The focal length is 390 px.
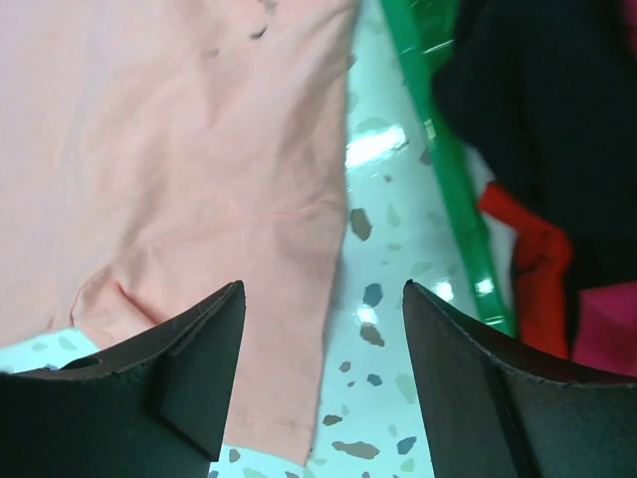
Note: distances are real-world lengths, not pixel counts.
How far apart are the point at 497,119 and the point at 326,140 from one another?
0.115 m

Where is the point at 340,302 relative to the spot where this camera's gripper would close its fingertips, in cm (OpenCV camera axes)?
(1.1, 1.9, 10.3)

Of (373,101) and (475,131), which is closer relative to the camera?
(475,131)

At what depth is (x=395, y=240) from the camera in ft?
0.794

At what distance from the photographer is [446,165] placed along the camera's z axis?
0.565ft

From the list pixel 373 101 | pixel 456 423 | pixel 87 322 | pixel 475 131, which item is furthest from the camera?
pixel 87 322

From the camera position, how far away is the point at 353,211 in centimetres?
24.4

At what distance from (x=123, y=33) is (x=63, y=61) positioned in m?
0.049

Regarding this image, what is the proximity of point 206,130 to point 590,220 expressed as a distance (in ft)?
0.709

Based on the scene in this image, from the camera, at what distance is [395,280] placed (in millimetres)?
245

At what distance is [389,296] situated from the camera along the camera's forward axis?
24.7 centimetres

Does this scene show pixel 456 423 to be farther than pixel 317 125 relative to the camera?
No

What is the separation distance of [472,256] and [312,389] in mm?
148

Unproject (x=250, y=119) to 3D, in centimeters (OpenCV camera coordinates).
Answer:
(-4.8, -7.9, 24.7)

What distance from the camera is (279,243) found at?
0.254 metres

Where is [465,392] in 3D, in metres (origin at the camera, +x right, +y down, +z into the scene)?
(0.030, 0.032, 0.085)

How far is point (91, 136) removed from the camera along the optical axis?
266mm

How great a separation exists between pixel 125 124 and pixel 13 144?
0.091 meters

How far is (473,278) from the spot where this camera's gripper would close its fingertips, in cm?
7.4

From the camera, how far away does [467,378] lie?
84 mm

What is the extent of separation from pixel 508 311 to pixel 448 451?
0.332 ft

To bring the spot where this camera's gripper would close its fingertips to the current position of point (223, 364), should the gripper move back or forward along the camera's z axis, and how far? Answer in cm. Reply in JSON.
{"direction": "back", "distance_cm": 3.0}

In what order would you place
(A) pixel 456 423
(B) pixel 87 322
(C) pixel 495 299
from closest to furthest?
(A) pixel 456 423
(C) pixel 495 299
(B) pixel 87 322

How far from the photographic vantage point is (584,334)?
0.155 metres

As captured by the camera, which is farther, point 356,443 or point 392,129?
point 356,443

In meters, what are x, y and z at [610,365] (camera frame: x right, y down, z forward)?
(0.108, 0.046, 0.147)

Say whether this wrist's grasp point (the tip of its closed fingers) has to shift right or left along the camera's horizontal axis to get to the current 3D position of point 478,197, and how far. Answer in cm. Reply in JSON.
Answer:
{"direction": "right", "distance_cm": 6.9}
